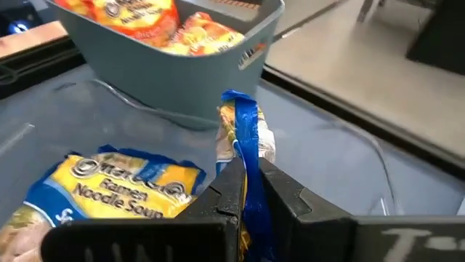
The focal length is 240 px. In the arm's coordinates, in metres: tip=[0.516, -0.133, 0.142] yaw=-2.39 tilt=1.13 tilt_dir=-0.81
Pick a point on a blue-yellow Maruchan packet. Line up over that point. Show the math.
Blue-yellow Maruchan packet: at (245, 145)
Going straight down, the gripper lands at: (246, 259)
Gap right in the image ≈ -0.005 m
Gap up in the image ≈ 0.010 m
Image right, in the arm's axes = (cos(yaw), sin(yaw)) = (cos(-2.39), sin(-2.39)) = (-0.731, -0.683)
Image up, in the arm's axes = (-sin(yaw), cos(yaw)) = (0.683, -0.731)
Move = gap right × image right + gap up × image up = -0.005 × (-0.731, -0.683) + 0.010 × (0.683, -0.731) = (0.010, -0.004) m
Target = tip + move = (0.516, -0.133) + (0.010, -0.004) = (0.526, -0.137) m
Length of the move = √(0.010² + (-0.004)²) = 0.011 m
Lined up already (within 0.02 m)? 0.011 < 0.02, so yes
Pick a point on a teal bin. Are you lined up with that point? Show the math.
Teal bin: at (217, 65)
Going straight down, the gripper lands at: (246, 259)
Gap right in the image ≈ -0.024 m
Gap up in the image ≈ 0.131 m
Image right, in the arm's axes = (cos(yaw), sin(yaw)) = (cos(-2.39), sin(-2.39)) = (-0.731, -0.683)
Image up, in the arm's axes = (-sin(yaw), cos(yaw)) = (0.683, -0.731)
Move = gap right × image right + gap up × image up = -0.024 × (-0.731, -0.683) + 0.131 × (0.683, -0.731) = (0.107, -0.079) m
Target = tip + move = (0.516, -0.133) + (0.107, -0.079) = (0.623, -0.212) m
Length of the move = √(0.107² + (-0.079)²) = 0.133 m
Lined up (within 0.02 m)? 0.133 ≥ 0.02, so no
